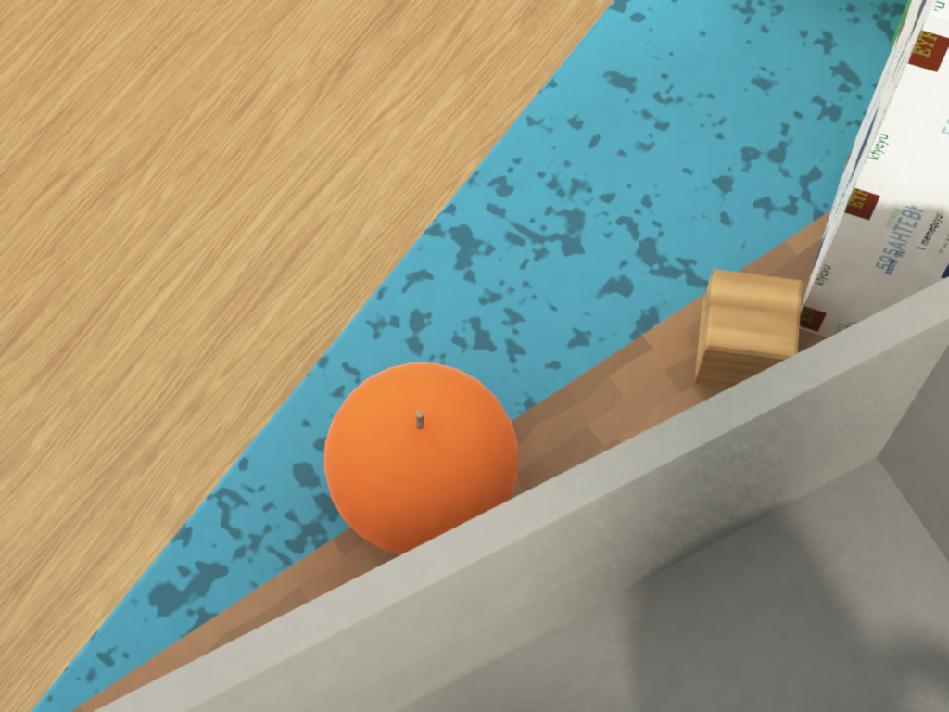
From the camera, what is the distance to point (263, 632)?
432 millimetres

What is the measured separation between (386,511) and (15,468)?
3.624ft

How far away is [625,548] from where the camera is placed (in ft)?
1.674

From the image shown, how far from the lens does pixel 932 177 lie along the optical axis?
495 millimetres

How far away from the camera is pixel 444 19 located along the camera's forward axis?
1.766m

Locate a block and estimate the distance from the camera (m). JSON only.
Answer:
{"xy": [746, 326], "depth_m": 0.569}

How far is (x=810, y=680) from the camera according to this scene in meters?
0.548

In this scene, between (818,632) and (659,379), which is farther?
(659,379)

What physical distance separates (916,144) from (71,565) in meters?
1.168

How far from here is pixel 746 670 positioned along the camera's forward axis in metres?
0.549

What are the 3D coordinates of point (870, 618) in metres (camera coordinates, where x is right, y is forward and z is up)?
(0.130, 0.556, -0.086)

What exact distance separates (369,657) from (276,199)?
1.240 m

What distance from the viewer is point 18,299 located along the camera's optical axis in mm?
1626

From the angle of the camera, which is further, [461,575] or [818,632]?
[818,632]

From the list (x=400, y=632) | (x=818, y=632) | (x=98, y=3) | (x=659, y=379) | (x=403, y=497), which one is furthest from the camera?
(x=98, y=3)

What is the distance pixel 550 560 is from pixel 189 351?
1.166 meters

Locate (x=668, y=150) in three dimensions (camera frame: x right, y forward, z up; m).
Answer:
(0.072, 0.635, 0.077)

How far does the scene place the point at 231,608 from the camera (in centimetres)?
55.8
